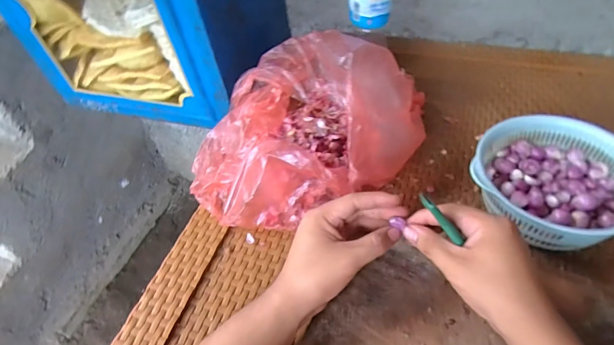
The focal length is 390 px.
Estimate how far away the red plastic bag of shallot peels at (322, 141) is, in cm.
56.4
